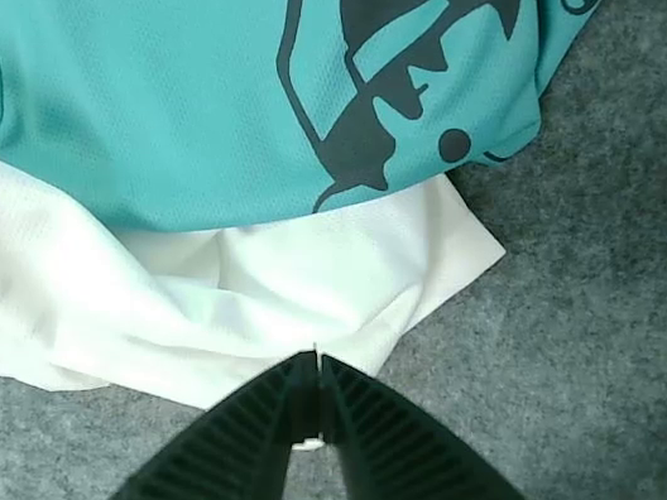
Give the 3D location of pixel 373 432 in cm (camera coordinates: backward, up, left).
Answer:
(-10.2, -3.3, -0.7)

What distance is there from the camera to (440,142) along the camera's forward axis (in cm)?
16.2

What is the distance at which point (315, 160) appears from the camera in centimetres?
16.6

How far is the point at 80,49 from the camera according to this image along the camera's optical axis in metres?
0.173

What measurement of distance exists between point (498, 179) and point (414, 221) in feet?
0.120

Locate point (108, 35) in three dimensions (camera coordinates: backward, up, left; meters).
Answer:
(-0.171, 0.062, 0.065)

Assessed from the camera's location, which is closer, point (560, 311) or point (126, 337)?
point (126, 337)

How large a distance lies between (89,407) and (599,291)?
195 mm

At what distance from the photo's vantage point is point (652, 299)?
18.9cm

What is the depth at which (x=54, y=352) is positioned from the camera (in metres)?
0.164

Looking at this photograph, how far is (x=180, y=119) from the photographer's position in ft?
0.556

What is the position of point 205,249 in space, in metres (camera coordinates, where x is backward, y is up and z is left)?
(-0.184, 0.000, 0.041)

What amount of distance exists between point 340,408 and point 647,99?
0.480 ft

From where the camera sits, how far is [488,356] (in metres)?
0.199

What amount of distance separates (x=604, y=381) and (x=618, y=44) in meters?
0.112

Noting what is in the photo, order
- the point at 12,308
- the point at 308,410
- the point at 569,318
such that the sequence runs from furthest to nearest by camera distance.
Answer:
the point at 569,318
the point at 12,308
the point at 308,410

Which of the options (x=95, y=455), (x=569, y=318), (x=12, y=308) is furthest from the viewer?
(x=95, y=455)

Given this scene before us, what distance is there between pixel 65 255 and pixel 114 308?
0.019 m

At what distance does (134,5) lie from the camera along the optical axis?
0.552 ft

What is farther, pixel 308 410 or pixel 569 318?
pixel 569 318

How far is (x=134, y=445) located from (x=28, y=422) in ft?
0.146

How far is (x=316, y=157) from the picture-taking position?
0.545 ft

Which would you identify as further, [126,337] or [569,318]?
[569,318]
